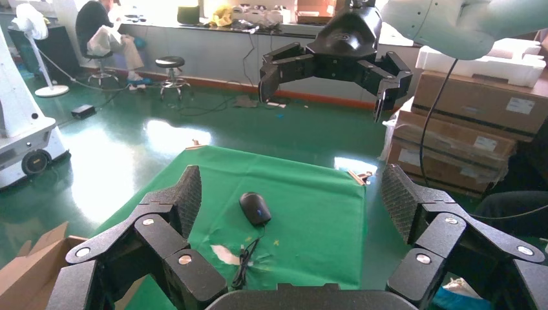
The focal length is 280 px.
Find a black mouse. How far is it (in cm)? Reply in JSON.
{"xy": [254, 206], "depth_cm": 69.2}
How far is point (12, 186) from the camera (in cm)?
181.9
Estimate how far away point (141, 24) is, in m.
3.177
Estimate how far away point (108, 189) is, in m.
1.844
